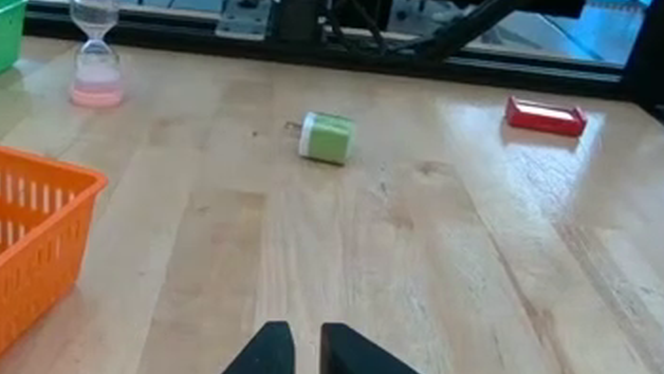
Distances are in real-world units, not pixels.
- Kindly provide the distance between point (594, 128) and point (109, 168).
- 432 millimeters
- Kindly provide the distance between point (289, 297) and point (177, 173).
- 140 millimeters
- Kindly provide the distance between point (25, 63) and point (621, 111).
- 571 millimeters
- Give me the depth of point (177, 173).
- 398 millimeters
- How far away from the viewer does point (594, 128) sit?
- 595 millimeters
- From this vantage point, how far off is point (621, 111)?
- 652 millimeters
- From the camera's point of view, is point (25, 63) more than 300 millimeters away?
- Yep
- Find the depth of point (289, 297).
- 303 millimeters
